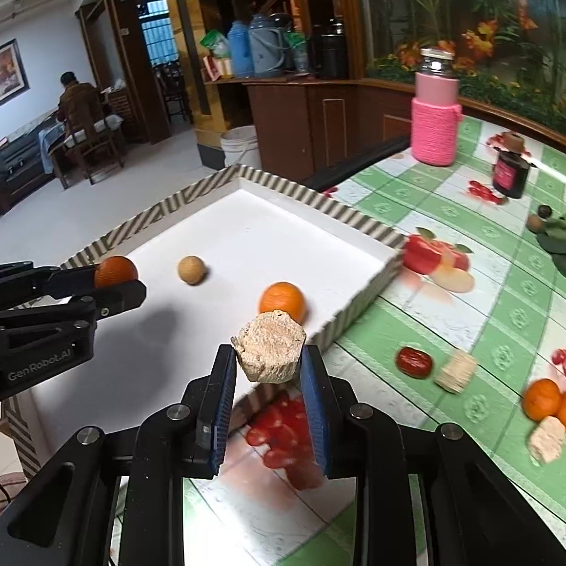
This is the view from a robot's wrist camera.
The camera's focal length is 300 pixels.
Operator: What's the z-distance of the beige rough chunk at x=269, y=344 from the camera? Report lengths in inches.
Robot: I'd estimate 4.6 in.
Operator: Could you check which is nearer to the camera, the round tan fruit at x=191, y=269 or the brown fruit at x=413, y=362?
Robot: The brown fruit, by the look of it.
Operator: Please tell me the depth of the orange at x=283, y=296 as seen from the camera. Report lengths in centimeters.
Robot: It's roughly 20.4 cm from the lens.
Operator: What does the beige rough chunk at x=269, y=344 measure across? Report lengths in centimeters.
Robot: Just about 3.0 cm.
